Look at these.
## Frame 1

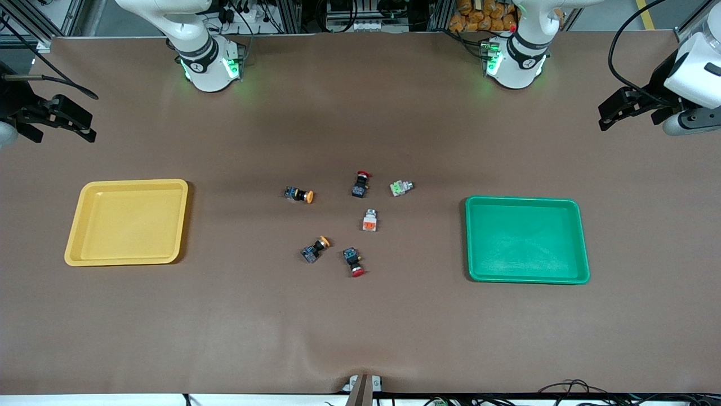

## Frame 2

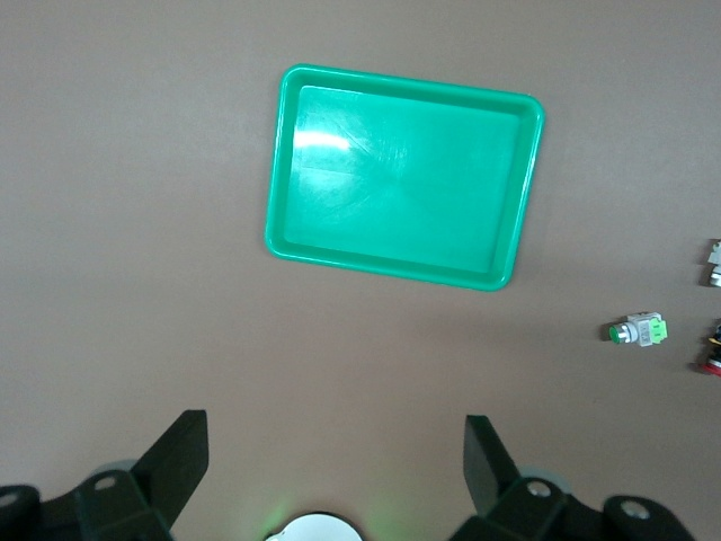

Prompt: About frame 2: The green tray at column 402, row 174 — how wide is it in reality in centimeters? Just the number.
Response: 34

